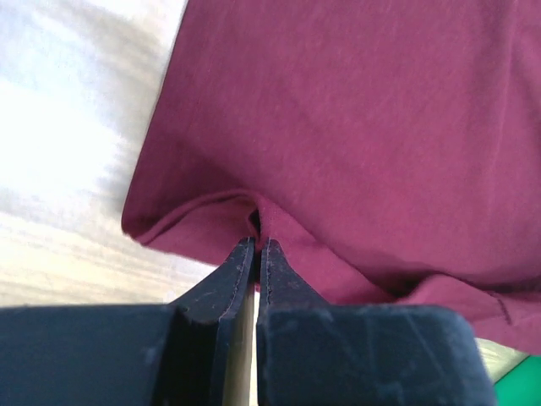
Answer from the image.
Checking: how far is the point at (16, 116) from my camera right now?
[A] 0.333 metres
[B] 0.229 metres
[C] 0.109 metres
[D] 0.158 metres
D
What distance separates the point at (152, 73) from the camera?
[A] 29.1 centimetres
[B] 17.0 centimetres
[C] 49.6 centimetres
B
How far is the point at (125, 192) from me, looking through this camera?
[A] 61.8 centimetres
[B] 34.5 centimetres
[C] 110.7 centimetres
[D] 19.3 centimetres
D
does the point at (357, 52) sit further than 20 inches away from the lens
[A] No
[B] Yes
A
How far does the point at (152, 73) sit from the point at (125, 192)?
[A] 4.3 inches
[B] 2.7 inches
B
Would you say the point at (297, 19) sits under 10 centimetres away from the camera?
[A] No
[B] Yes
A
